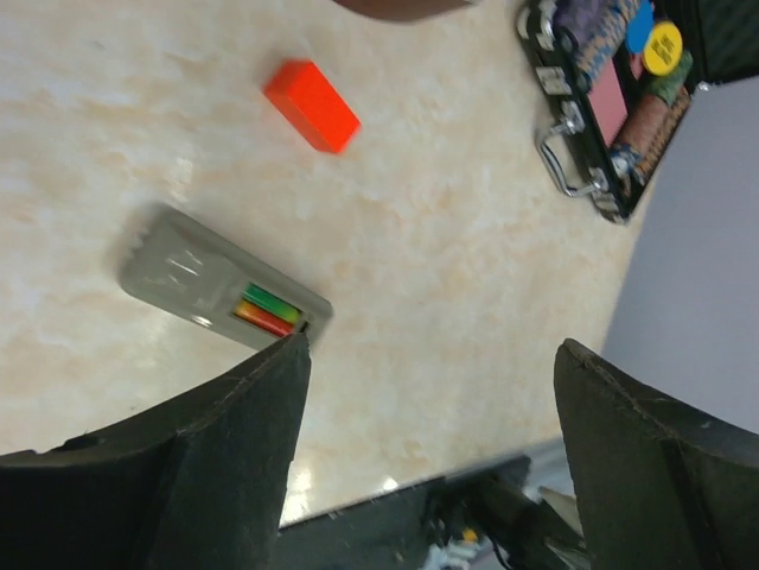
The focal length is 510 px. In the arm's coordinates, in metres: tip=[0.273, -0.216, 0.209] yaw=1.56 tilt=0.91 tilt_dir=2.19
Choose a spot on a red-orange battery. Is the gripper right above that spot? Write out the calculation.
Red-orange battery: pixel (249, 311)
Where the gripper would land: (179, 232)
Offset right in the picture ≈ 0.032 m
Offset up in the picture ≈ -0.055 m
Picture right, in the arm's axes = (cos(yaw), sin(yaw)) = (cos(1.56), sin(1.56)) = (0.011, 1.000)
Picture up, in the arm's axes = (-sin(yaw), cos(yaw)) = (-1.000, 0.011)
Move = offset right * picture right + offset up * picture up = 0.032 * (0.011, 1.000) + (-0.055) * (-1.000, 0.011) = (0.055, 0.031) m
Target = tip + move = (0.273, -0.216) + (0.055, 0.031) = (0.328, -0.185) m
Distance to move = sqrt(0.055^2 + 0.031^2) = 0.063 m
Lined up (within 0.02 m)? 0.063 >= 0.02, so no
